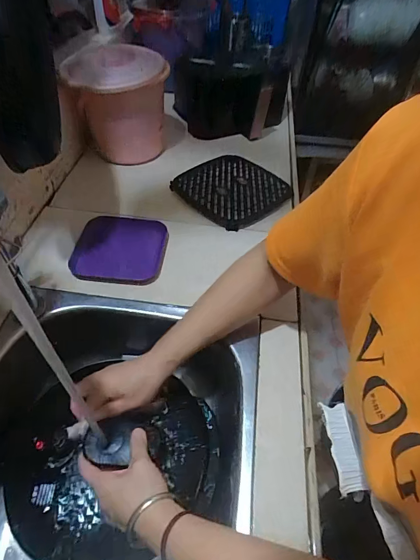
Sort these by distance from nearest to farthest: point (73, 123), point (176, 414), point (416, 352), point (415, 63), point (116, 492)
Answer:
point (416, 352)
point (116, 492)
point (176, 414)
point (73, 123)
point (415, 63)

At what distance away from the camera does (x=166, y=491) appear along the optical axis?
373 mm

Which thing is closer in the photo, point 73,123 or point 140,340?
point 140,340

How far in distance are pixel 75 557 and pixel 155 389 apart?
0.648ft

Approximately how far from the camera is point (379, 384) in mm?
251

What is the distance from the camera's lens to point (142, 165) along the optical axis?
0.80 m

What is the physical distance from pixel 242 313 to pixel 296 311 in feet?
0.37

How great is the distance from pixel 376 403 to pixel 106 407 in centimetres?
32.8

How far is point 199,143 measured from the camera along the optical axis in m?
0.85

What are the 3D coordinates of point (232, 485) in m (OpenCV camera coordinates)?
(0.029, 0.271, 0.459)

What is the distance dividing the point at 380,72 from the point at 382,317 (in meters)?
1.22

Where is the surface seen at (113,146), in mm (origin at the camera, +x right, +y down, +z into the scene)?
(-216, -300, 783)

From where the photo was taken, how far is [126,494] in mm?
375

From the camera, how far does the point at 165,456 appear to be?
457mm

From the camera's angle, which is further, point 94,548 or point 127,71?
point 127,71

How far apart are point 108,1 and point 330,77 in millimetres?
693

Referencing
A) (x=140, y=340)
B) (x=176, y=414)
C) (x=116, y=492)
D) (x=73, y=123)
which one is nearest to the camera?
(x=116, y=492)

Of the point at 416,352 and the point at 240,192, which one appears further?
the point at 240,192

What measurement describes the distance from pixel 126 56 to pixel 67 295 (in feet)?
1.71

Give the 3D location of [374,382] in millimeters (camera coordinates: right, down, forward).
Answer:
(121, 75, 257)

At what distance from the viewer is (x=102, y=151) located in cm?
78.6

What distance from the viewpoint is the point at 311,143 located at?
1.33m

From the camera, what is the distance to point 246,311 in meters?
0.45
